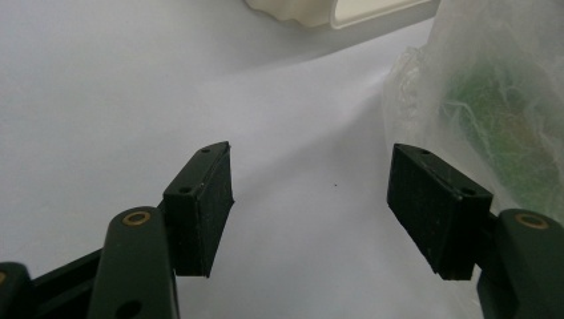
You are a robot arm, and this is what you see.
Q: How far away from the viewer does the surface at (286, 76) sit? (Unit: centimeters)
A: 19.2 cm.
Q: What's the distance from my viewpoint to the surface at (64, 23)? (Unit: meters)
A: 0.152 m.
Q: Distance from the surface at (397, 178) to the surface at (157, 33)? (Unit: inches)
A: 6.1 in.
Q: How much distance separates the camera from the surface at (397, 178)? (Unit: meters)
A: 0.100 m.
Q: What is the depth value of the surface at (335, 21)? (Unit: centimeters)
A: 18.9 cm.
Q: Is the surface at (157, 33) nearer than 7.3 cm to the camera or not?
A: No.
